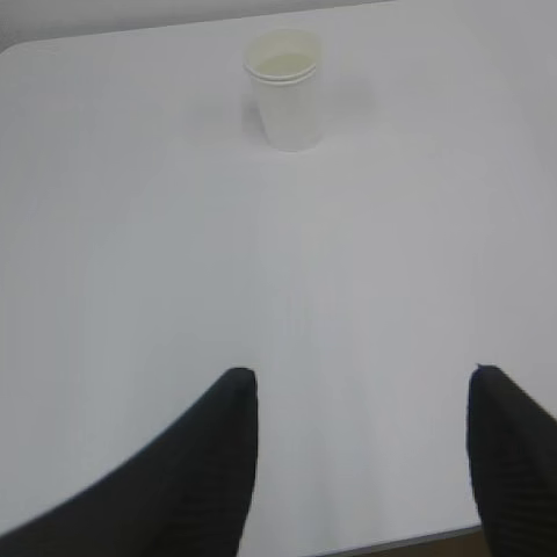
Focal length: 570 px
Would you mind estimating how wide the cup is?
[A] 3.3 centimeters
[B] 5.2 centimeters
[B]

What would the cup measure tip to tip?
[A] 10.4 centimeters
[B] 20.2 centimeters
[A]

